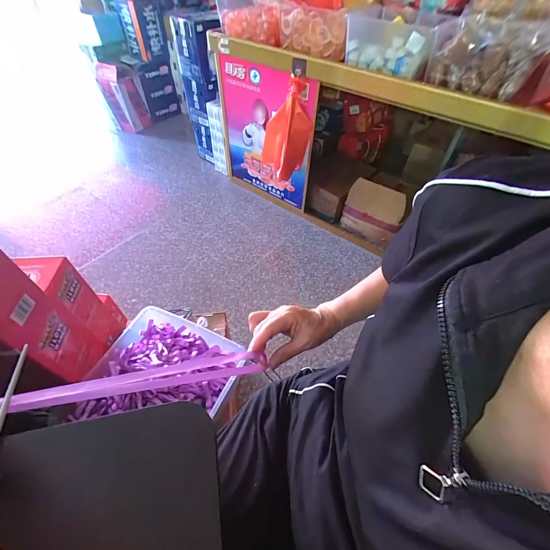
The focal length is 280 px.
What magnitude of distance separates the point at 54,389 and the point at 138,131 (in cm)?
271.3

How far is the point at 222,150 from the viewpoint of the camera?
1.858m

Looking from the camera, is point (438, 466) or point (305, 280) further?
point (305, 280)

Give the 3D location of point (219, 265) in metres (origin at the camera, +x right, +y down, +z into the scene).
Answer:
(-0.269, -0.047, 1.363)

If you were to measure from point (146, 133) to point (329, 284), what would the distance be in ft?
6.875

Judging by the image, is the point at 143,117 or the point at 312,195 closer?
the point at 312,195

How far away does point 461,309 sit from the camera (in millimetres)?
172

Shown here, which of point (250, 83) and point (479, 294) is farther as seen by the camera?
point (250, 83)

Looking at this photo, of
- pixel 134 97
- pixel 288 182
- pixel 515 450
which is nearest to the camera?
pixel 515 450

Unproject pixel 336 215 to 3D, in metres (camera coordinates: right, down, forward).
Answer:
(0.332, -0.321, 1.502)

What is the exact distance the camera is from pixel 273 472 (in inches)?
14.17

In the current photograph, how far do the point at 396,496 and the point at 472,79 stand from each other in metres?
1.198

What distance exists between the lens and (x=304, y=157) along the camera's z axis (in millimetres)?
1402

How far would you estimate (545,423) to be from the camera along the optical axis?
0.148 metres

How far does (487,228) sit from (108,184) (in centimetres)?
216.6

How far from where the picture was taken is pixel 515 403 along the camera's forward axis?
16.1 centimetres

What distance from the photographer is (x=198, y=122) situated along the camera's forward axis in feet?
5.979

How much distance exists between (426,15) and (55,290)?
155.2 cm

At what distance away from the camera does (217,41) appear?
1.310 meters

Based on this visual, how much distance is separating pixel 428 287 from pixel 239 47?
1.490 metres

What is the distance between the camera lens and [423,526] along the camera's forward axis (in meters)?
0.190

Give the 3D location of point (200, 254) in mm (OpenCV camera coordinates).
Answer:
(-373, -103, 1408)

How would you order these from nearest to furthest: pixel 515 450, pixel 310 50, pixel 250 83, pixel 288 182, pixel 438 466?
1. pixel 515 450
2. pixel 438 466
3. pixel 310 50
4. pixel 250 83
5. pixel 288 182
